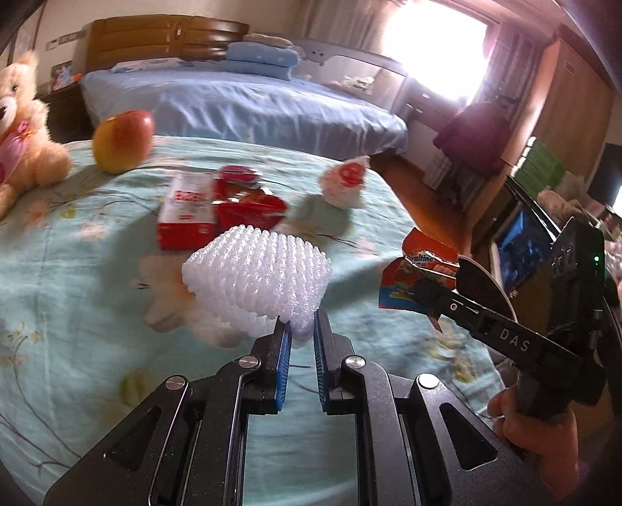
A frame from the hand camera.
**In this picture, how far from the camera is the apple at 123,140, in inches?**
8.0

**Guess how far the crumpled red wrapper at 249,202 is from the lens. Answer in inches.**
7.3

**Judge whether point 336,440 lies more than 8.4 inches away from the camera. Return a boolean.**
false

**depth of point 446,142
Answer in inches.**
68.7

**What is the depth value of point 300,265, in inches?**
4.8

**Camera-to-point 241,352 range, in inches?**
5.8

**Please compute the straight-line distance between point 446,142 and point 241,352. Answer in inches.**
94.5

